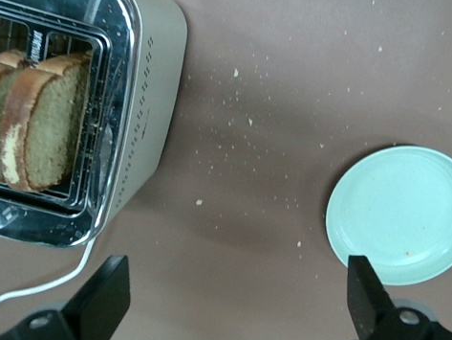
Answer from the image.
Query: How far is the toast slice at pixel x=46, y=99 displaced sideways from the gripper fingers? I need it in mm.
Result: 147 left
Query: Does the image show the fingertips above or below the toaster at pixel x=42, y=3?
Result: below
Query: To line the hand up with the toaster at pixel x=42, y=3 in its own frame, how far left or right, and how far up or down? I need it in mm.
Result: 157 left, 142 up
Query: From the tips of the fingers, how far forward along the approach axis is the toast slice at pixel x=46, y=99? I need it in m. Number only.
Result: 0.108
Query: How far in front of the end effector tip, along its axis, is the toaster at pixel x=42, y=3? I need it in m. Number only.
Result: 0.127
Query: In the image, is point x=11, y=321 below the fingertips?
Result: yes
